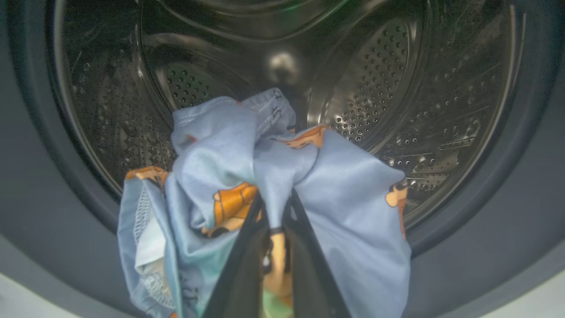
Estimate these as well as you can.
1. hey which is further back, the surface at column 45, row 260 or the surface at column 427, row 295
The surface at column 427, row 295 is the farther one.
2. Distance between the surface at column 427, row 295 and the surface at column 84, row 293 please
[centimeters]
I'd say 22.0 cm.
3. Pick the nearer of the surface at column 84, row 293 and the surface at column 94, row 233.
Looks like the surface at column 84, row 293.
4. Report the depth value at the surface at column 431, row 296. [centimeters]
Its depth is about 14.7 cm.
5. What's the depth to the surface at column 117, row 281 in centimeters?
13.7 cm, roughly.
